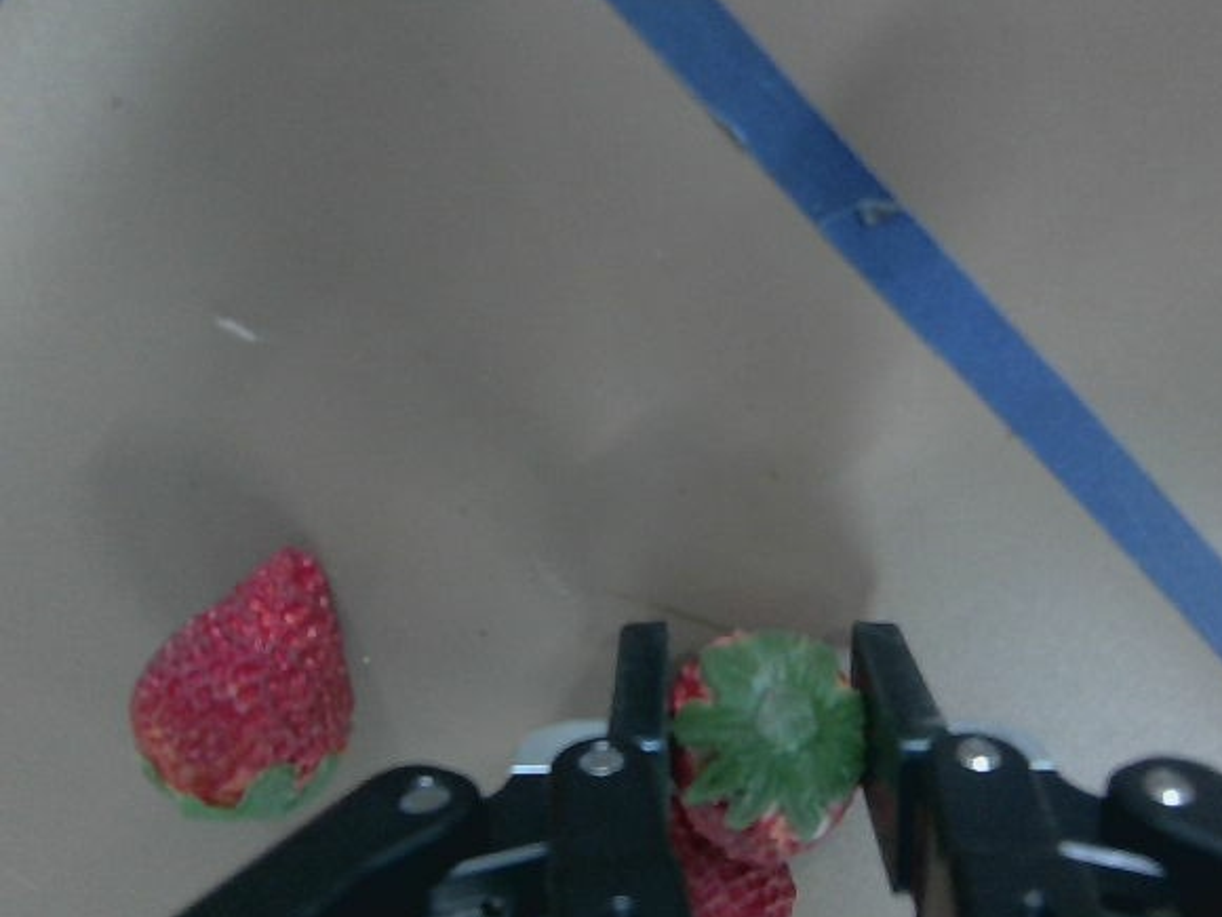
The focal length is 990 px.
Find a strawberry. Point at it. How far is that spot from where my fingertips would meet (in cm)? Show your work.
Where the fingertips would meet: at (762, 688), depth ≈ 15.9 cm
Strawberry: at (241, 705), depth ≈ 13.7 cm
Ahead = object depth - fingertip depth = 13.7 - 15.9 = -2.2 cm
Right of the fingertips ≈ -7.4 cm
Down from the fingertips ≈ -0.3 cm
Total distance = √(ahead² + right² + down²) = √((-2.2)² + (-7.4)² + (-0.3)²) = 7.7 cm
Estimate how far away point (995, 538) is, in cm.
14.7
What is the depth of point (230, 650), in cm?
14.0
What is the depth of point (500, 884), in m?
0.10
